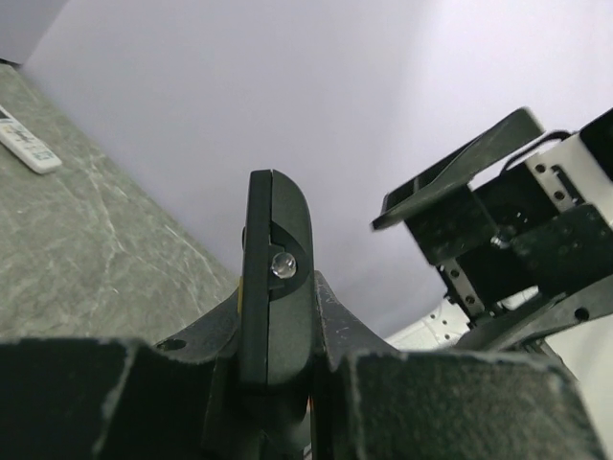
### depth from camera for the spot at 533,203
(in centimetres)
The range from the camera to the spot at 533,203 is 24.2 centimetres.

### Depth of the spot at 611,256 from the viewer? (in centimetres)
From where the picture was taken, the spot at 611,256 is about 21.2 centimetres away.

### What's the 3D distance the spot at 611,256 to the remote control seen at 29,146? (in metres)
From the spot at 611,256 to the remote control seen at 29,146 it is 0.675 metres.

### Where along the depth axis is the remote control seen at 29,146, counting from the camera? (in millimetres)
Along the camera's viewing axis, the remote control seen at 29,146 is 537 millimetres out.

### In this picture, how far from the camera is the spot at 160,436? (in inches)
The camera sees the spot at 160,436 at a depth of 1.2 inches.

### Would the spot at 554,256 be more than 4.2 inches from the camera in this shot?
Yes.

